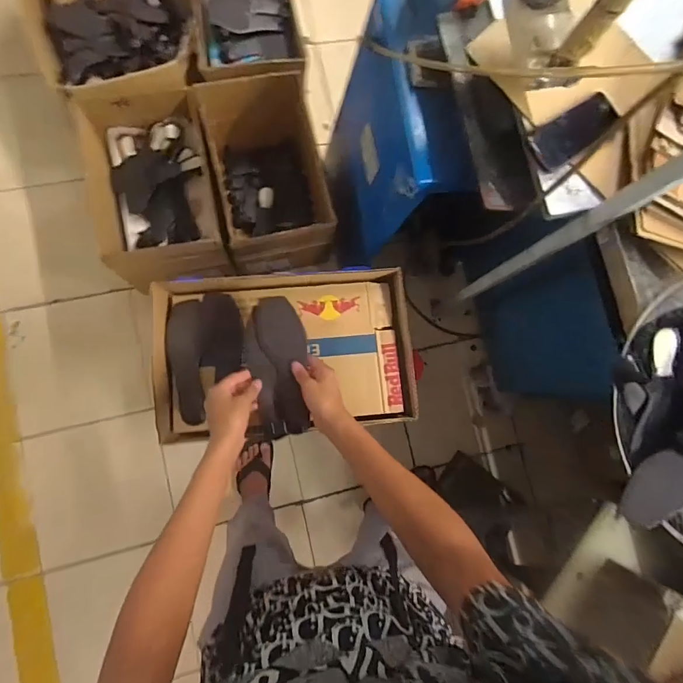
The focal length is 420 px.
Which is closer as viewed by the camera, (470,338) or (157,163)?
(157,163)

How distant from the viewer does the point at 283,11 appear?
4.022 feet

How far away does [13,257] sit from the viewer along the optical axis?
1366 mm

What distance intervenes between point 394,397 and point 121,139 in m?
1.122

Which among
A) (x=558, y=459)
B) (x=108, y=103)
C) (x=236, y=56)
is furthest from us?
(x=558, y=459)

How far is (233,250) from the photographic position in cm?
113.1

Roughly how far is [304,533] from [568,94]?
131.0 centimetres

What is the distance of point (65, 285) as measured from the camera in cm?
138.3

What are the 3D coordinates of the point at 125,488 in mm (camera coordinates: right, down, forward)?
(-649, 442, 1271)

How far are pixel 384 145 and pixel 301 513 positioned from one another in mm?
1096

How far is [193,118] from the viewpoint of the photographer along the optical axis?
1.181 m

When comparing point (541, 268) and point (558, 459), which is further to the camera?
point (558, 459)

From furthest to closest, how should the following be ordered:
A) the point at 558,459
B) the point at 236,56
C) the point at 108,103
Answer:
the point at 558,459, the point at 236,56, the point at 108,103

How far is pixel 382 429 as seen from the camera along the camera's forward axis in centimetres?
139.2

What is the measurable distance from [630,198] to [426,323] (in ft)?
3.168

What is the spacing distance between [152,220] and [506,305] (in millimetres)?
1176

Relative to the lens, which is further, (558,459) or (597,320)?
(558,459)

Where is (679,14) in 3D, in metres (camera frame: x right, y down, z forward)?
(0.613, -0.593, 0.769)

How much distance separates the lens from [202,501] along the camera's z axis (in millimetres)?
518

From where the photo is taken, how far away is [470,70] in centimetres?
73.1

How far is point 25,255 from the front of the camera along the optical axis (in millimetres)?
1373

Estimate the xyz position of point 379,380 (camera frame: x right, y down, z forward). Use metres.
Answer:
(0.072, 0.075, 0.801)

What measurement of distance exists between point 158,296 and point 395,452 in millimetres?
943
